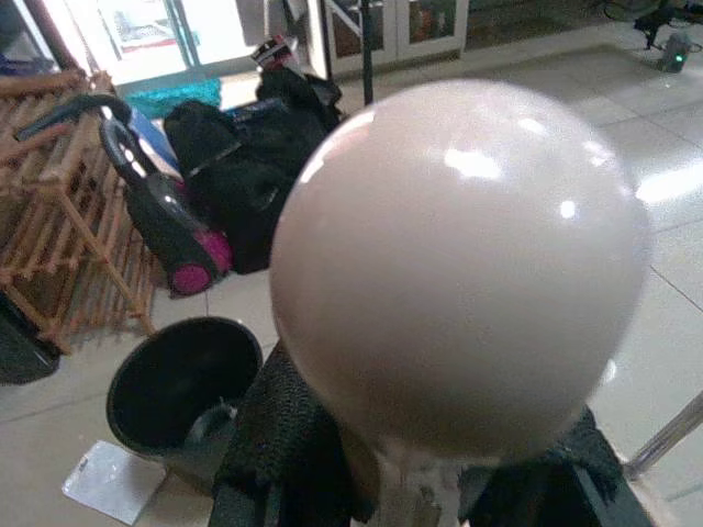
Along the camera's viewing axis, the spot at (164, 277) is 119.2 centimetres out.
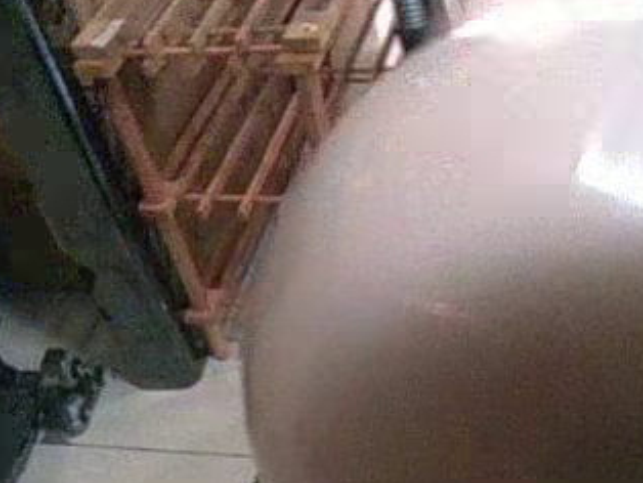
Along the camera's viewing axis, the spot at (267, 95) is 100.5 centimetres out.
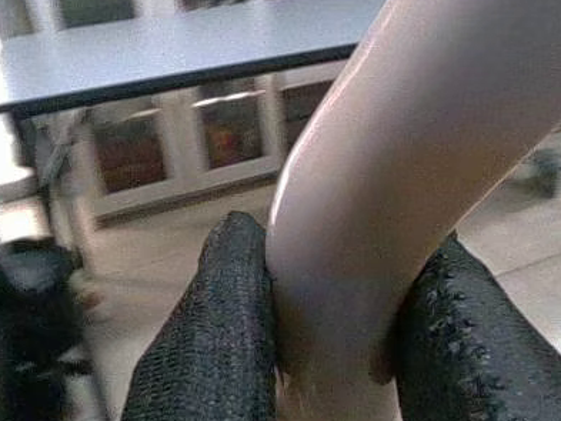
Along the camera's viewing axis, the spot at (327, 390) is 8.5 centimetres out.
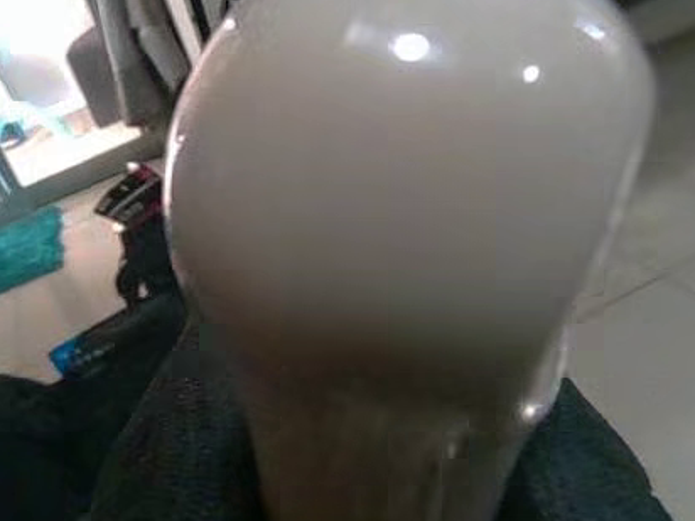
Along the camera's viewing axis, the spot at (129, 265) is 100.8 centimetres out.
